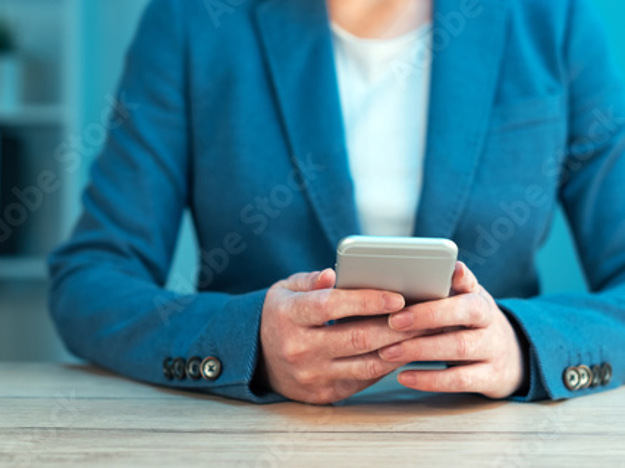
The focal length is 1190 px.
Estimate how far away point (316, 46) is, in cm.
94.3
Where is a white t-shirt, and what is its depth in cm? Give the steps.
Location: (385, 123)
Edges: (382, 40), (389, 235)
Apparent size = √((389 - 382)² + (235 - 40)²) = 195 px
True size ≈ 15.5 cm
Distance = focal length · true size / apparent size = 1190 · 15.5 / 195 = 94.6 cm
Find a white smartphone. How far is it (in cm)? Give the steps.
Location: (398, 266)
Edges: (338, 261), (454, 270)
Apparent size = √((454 - 338)² + (270 - 261)²) = 116 px
True size ≈ 6.5 cm
Distance = focal length · true size / apparent size = 1190 · 6.5 / 116 = 66.7 cm
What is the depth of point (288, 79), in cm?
92.9
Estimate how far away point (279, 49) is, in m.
0.94
